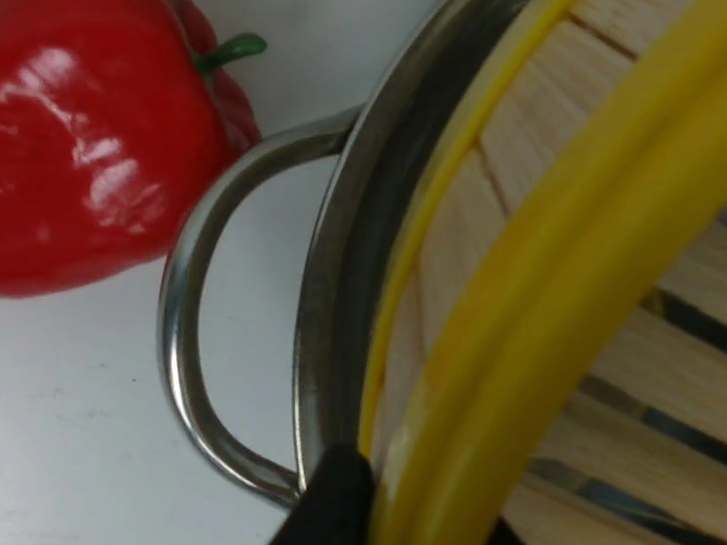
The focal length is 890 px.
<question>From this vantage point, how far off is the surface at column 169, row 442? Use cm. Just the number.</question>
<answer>25.4</answer>
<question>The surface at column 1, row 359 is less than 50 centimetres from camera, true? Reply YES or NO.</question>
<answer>YES</answer>
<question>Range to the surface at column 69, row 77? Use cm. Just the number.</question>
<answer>18.9</answer>
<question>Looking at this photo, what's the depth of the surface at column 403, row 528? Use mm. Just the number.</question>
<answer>79</answer>
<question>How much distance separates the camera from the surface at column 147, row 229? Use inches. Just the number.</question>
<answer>7.8</answer>
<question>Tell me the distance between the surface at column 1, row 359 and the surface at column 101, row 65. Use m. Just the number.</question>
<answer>0.096</answer>
